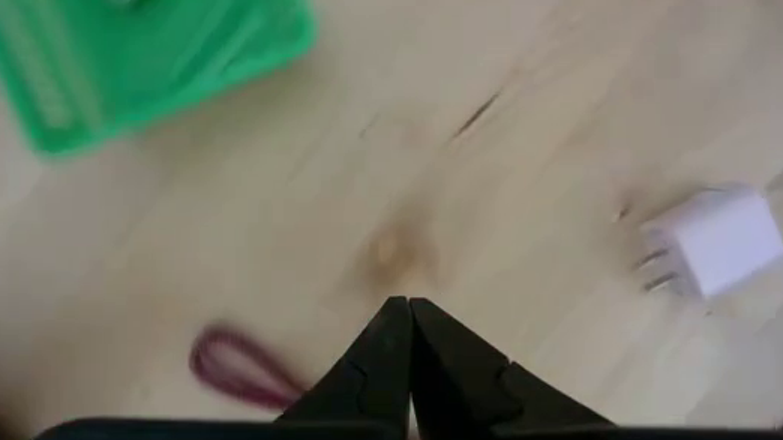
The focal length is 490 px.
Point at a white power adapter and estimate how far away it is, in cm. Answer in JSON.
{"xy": [714, 242], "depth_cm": 21.8}
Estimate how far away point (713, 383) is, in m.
0.25
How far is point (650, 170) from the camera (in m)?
0.24
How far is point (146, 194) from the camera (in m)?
0.23
